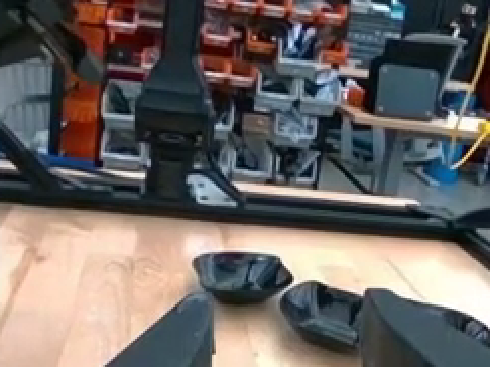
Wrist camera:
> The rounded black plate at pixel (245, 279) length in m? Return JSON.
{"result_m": 0.081}
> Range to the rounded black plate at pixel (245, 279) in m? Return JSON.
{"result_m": 0.574}
